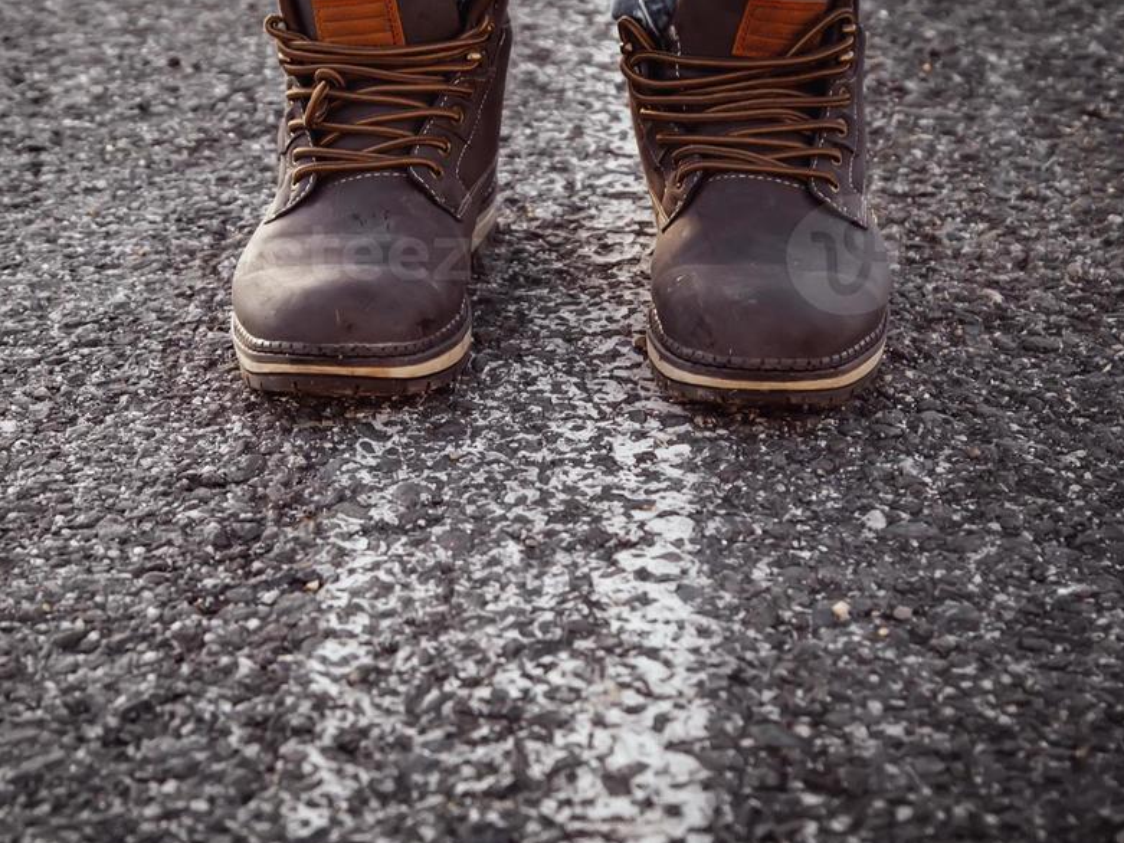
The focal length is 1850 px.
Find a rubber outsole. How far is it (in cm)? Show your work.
Pixel: (766, 387)
Endpoints: (658, 379), (871, 383)
Size in pixels = √((871 - 658)² + (383 - 379)²) = 213 px
Real size ≈ 9.3 cm
Depth = focal length × real size / size in pixels = 1850 × 9.3 / 213 = 80.8 cm
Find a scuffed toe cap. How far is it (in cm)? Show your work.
Pixel: (767, 281)
Endpoints: (652, 269), (890, 292)
Size in pixels = √((890 - 652)² + (292 - 269)²) = 239 px
Real size ≈ 10.4 cm
Depth = focal length × real size / size in pixels = 1850 × 10.4 / 239 = 80.5 cm
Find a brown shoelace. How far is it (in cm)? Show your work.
Pixel: (747, 104)
Endpoints: (631, 105), (849, 101)
Size in pixels = √((849 - 631)² + (105 - 101)²) = 218 px
Real size ≈ 9.9 cm
Depth = focal length × real size / size in pixels = 1850 × 9.9 / 218 = 84.0 cm
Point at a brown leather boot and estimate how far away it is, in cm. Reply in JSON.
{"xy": [760, 190], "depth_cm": 82.9}
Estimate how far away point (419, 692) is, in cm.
69.8
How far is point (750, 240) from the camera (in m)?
0.816
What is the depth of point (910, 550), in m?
0.753
